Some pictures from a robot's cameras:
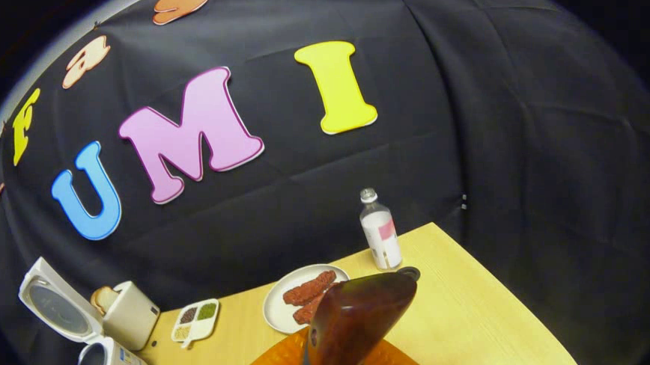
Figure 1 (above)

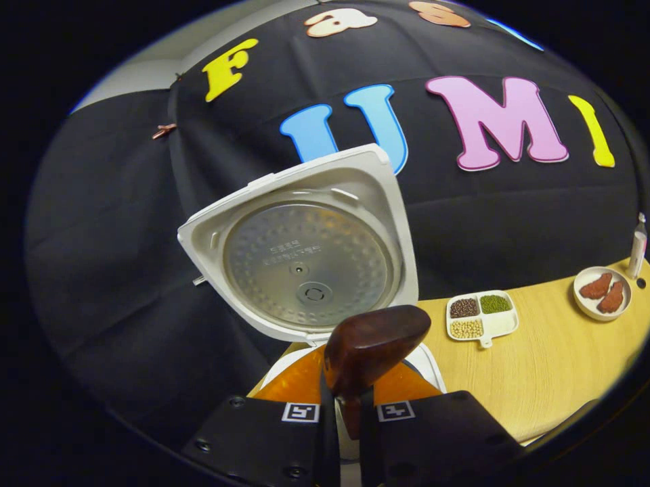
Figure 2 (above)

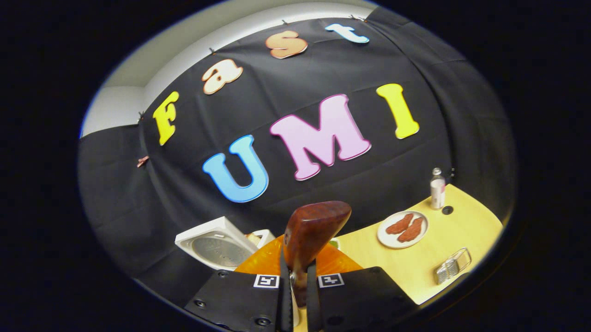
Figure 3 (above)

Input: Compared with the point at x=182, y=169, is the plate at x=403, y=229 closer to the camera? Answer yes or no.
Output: yes
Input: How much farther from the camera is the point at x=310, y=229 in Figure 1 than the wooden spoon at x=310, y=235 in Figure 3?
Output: 60.3 centimetres
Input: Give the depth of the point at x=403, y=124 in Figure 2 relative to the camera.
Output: 42.6 centimetres
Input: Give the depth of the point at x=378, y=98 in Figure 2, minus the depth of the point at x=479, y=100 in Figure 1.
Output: -18.5 centimetres
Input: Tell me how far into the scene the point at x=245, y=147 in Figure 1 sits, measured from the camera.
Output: 59.6 centimetres
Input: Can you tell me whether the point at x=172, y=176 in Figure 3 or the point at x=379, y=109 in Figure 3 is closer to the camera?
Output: the point at x=379, y=109 in Figure 3
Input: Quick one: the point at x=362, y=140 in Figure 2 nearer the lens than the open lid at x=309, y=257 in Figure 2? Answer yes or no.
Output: no
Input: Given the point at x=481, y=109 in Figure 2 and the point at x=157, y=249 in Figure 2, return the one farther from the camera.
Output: the point at x=157, y=249 in Figure 2
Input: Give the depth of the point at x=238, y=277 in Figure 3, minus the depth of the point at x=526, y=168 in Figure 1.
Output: -45.9 centimetres
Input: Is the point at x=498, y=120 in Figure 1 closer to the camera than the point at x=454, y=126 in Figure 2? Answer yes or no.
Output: no
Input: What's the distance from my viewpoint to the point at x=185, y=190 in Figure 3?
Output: 75.4 centimetres
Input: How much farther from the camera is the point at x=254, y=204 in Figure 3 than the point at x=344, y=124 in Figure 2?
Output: 21.8 centimetres
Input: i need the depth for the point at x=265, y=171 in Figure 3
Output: 65.1 centimetres
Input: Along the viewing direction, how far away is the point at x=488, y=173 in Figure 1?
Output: 67.6 centimetres
